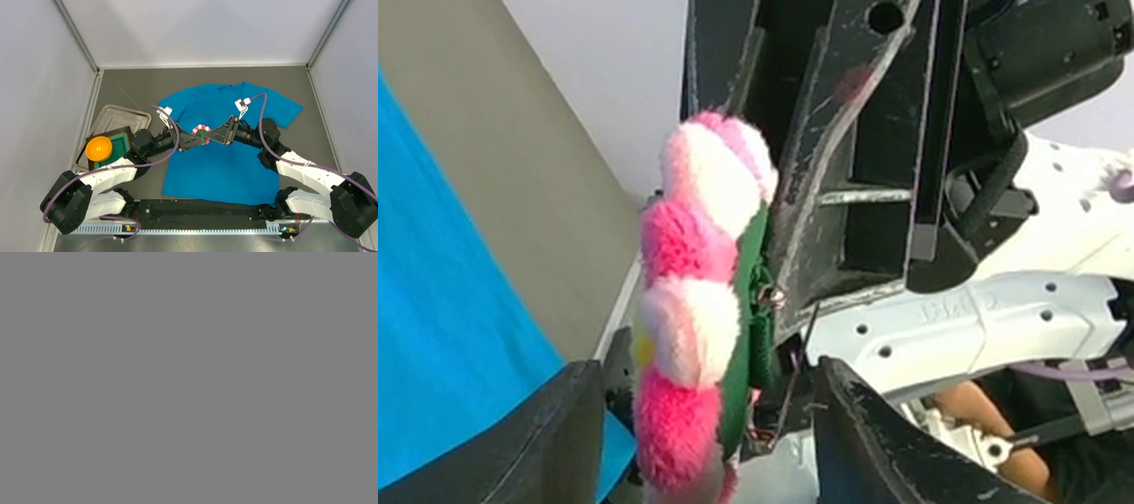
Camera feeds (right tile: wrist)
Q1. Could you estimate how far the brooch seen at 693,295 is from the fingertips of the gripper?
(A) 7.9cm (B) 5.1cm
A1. (B)

